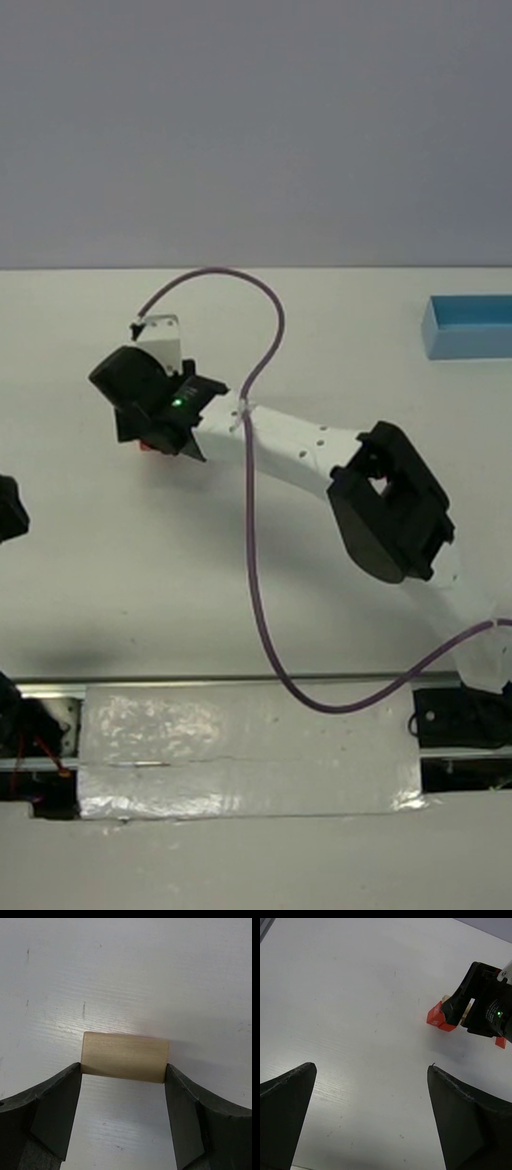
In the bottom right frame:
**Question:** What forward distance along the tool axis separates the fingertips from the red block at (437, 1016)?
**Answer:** 24.2 centimetres

